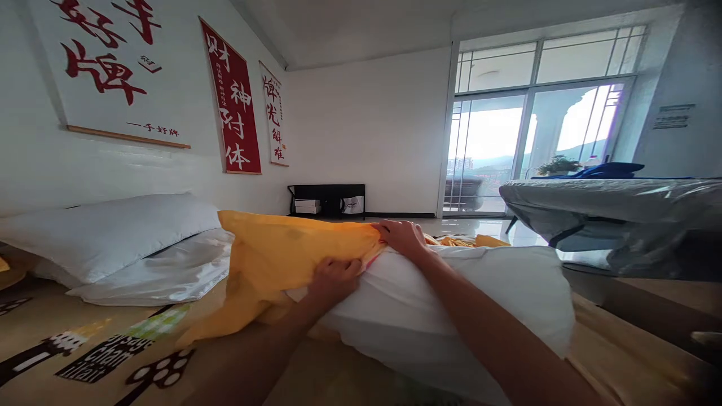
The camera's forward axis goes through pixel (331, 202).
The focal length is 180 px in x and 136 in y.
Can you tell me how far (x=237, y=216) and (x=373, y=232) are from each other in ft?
1.044

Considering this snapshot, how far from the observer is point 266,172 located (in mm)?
2130

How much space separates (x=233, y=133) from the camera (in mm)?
1633

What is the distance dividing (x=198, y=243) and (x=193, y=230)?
0.137 m

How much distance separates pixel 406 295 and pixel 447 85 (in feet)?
10.346

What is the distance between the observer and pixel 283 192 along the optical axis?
98.70 inches

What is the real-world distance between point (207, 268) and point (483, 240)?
108.0 cm

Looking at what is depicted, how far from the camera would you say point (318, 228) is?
0.399m

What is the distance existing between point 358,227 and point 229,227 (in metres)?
0.304

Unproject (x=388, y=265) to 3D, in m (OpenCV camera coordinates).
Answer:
(0.105, 0.153, 0.322)

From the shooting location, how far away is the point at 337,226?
0.409 meters

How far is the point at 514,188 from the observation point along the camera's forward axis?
130.1 cm

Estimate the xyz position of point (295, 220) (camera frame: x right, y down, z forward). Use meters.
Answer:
(-0.088, 0.058, 0.424)

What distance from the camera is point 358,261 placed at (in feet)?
1.098

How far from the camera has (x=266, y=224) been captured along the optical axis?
1.361ft

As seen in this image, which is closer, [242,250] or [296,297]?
[296,297]

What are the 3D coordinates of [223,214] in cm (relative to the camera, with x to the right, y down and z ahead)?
(-26.0, 3.8, 41.9)

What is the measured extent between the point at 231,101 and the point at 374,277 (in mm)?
2119

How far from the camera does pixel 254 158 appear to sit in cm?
196.1
